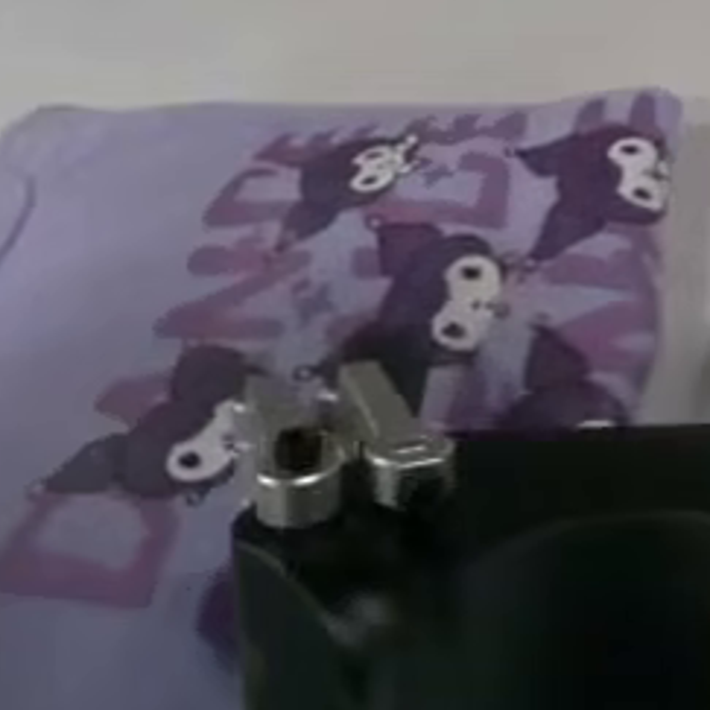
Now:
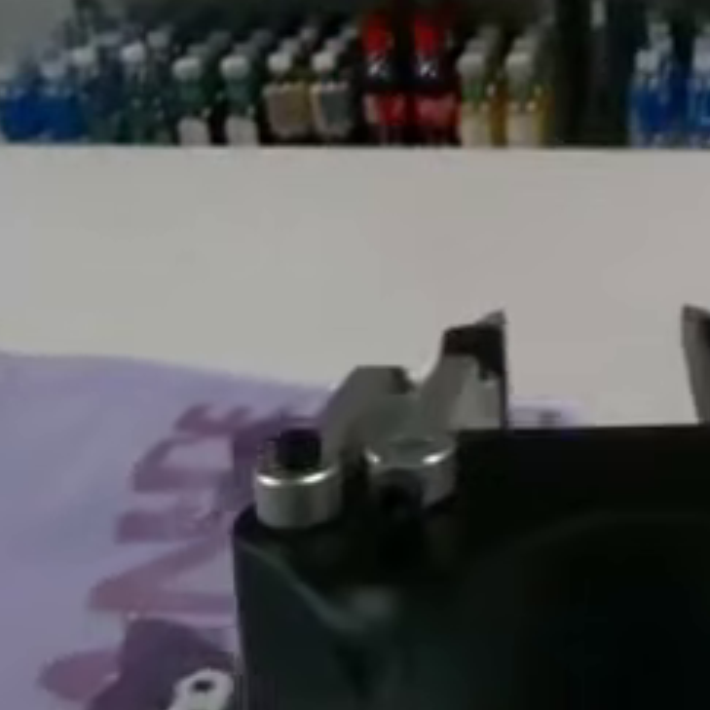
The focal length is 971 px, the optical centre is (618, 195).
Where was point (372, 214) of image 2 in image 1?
out of view
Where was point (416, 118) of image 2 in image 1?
out of view
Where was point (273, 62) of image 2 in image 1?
out of view
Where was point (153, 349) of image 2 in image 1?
[556, 25]
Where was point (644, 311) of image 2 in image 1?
out of view
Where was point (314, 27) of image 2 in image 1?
out of view
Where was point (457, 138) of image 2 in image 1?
out of view
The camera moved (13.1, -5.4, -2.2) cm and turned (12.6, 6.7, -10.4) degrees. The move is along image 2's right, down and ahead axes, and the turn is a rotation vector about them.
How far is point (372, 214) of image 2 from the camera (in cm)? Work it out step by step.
In image 1: out of view, so can't triangulate
Estimated depth ≈ 50.2 cm
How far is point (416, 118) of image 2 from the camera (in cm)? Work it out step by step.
In image 1: out of view, so can't triangulate
Estimated depth ≈ 144.2 cm
